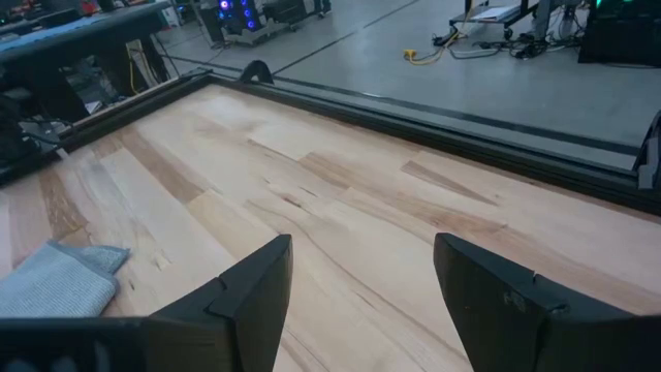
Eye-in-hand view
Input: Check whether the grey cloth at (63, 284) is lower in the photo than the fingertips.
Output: Yes.
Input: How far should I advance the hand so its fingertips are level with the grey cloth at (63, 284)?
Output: About 16.1 cm, forward only.
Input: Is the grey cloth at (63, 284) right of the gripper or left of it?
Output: I'd say left.
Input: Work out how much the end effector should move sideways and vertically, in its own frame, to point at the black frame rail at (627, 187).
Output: You'd move 21.2 cm right and 3.2 cm down.
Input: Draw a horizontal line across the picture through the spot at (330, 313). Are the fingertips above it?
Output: Yes.
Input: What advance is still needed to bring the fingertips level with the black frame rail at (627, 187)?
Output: It's 13.9 cm.
